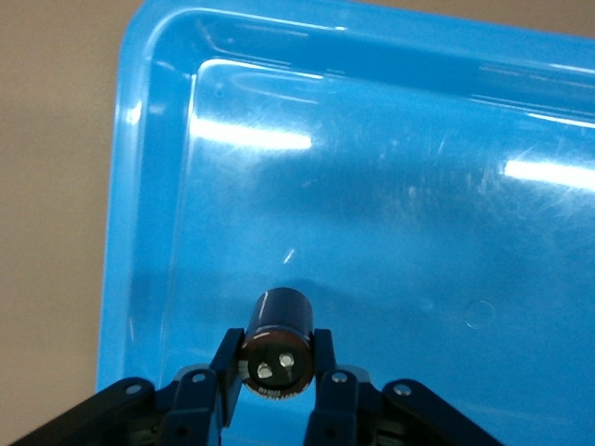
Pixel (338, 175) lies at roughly 186 mm from the camera.
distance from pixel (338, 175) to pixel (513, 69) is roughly 87 mm
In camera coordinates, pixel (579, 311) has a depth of 192 mm.
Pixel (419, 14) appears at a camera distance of 144 mm.
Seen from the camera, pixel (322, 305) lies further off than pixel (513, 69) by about 52 mm.
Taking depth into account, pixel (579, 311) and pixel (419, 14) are 173 mm apart.
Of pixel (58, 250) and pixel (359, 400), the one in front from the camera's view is pixel (359, 400).
